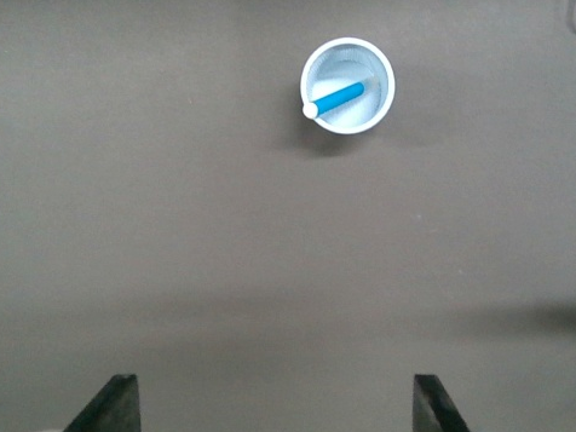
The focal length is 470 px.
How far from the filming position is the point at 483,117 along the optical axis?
1.763 ft

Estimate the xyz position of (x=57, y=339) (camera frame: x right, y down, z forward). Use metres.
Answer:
(-0.322, 0.173, 0.653)

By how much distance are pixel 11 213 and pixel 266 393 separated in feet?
1.375

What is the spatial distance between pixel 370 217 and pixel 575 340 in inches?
11.78

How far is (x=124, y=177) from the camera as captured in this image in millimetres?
601

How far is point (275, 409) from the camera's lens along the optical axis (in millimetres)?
632

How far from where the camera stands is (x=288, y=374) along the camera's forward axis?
621 mm

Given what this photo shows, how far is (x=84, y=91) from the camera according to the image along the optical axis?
0.587 meters

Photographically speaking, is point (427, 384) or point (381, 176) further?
point (381, 176)

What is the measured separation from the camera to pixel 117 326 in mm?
638

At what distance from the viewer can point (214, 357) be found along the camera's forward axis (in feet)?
2.064

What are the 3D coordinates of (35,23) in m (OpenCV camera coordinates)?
(-0.308, -0.235, 0.579)

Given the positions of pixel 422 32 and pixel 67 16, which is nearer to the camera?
pixel 422 32

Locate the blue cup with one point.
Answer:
(375, 103)

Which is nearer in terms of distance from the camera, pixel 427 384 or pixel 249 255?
pixel 427 384

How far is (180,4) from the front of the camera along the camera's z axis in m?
0.555

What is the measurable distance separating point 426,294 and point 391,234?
0.090m

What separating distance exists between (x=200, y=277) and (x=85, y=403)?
26.3 cm
